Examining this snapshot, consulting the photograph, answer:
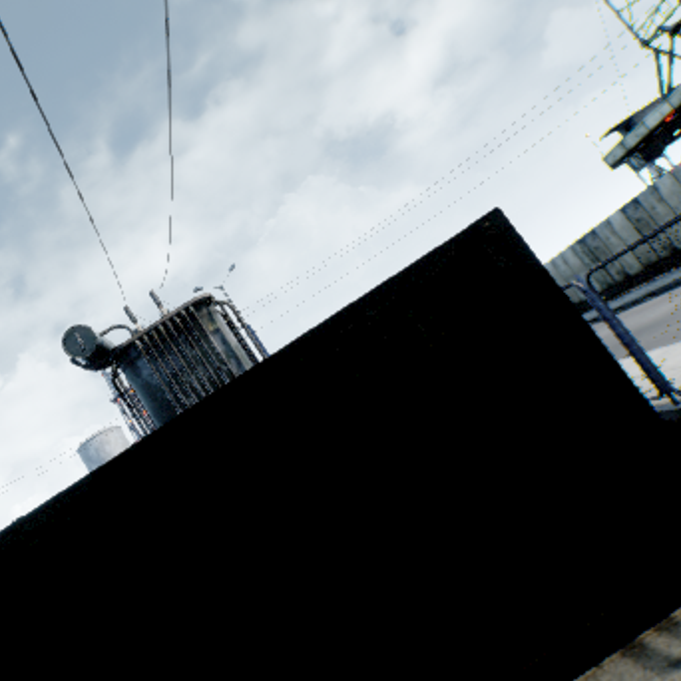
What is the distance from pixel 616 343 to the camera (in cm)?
2032

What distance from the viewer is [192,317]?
14383mm

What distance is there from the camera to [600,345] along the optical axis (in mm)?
4982

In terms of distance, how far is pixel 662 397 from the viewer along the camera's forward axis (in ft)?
32.9

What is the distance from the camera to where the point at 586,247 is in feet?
112

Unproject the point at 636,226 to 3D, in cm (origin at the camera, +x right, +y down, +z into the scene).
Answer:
(1237, -482, 3010)

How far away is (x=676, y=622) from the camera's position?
4.53 metres

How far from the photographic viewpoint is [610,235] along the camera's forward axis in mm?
31953

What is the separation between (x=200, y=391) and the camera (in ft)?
44.4

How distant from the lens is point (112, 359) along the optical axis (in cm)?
1429
